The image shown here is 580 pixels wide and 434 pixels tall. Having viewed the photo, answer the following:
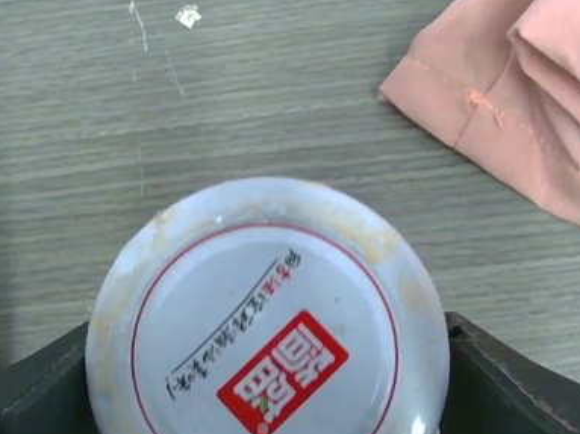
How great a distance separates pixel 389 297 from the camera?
10.9 centimetres

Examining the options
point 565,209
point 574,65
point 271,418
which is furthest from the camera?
point 565,209

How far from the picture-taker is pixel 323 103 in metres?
0.216

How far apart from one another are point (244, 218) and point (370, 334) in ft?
0.095

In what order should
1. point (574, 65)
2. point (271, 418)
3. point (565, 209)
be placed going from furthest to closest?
point (565, 209)
point (574, 65)
point (271, 418)

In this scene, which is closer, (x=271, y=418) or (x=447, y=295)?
(x=271, y=418)

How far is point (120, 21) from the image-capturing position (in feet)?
0.736

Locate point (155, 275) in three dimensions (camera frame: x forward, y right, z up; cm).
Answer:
(11.1, -2.3, -1.0)

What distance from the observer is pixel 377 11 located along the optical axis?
0.221 meters

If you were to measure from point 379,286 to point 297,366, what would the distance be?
19mm

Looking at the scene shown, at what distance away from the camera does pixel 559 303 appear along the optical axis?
0.656 feet

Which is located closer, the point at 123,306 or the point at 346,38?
the point at 123,306

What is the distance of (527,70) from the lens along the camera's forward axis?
0.180m

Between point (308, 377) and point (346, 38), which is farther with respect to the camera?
point (346, 38)

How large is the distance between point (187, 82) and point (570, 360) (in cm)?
15.0

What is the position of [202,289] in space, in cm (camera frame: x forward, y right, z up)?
(11.0, -1.5, -1.2)

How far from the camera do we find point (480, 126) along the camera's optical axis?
20.2cm

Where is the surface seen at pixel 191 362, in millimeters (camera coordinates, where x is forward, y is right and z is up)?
(108, -16, -24)

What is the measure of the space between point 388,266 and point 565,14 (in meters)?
0.096

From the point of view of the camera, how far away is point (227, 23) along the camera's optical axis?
22.2 centimetres

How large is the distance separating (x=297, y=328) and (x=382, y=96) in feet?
0.405

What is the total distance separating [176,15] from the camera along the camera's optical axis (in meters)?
0.224

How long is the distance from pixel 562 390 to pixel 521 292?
0.111m
